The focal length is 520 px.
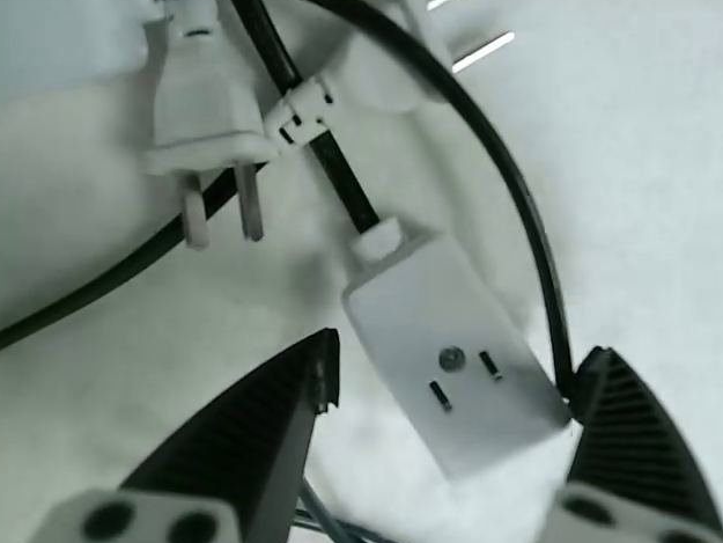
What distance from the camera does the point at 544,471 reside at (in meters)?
0.152

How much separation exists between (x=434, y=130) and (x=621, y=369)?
0.212 feet

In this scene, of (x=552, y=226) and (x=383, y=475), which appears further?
(x=383, y=475)

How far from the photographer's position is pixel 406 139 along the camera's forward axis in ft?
0.393

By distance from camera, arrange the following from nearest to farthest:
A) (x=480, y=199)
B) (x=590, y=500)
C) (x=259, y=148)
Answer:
(x=590, y=500) < (x=259, y=148) < (x=480, y=199)

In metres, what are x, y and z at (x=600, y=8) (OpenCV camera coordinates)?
(0.052, -0.057, 0.112)

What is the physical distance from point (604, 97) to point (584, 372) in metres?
0.062

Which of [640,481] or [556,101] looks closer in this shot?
[640,481]

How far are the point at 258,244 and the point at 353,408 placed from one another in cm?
5.2

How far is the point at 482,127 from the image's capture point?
103 mm

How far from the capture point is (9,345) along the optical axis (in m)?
0.134

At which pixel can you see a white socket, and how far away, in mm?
(429, 305), 110 mm

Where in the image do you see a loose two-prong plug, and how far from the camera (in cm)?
(204, 102), 9.9 cm

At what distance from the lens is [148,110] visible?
11.7 centimetres

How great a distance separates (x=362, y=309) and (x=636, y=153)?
0.075 m

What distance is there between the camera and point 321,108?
107 mm

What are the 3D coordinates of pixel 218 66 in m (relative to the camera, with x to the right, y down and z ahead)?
(-0.027, -0.038, 0.098)

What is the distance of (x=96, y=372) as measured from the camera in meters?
0.138

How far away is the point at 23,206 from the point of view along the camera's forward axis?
4.84 inches
